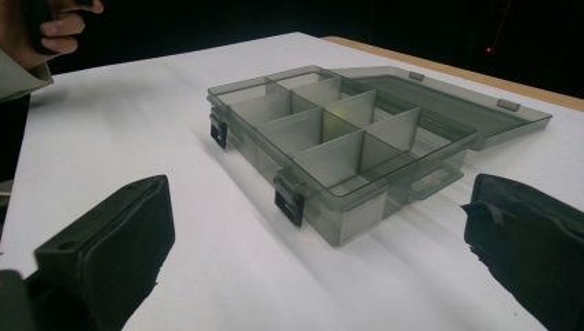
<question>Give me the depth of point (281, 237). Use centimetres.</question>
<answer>18.7</answer>
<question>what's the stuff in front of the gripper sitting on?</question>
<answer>a white tabletop</answer>
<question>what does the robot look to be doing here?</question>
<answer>It looks like the gripper is being positioned to handle or close the divided plastic case.</answer>
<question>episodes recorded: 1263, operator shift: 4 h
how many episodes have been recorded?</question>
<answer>1263 episodes have been recorded.</answer>
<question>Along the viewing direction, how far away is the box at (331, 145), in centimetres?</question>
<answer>20.1</answer>
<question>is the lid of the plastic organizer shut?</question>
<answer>No, the organizer's lid is open and folded back.</answer>
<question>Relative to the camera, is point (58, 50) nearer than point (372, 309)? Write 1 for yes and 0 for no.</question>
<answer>0</answer>
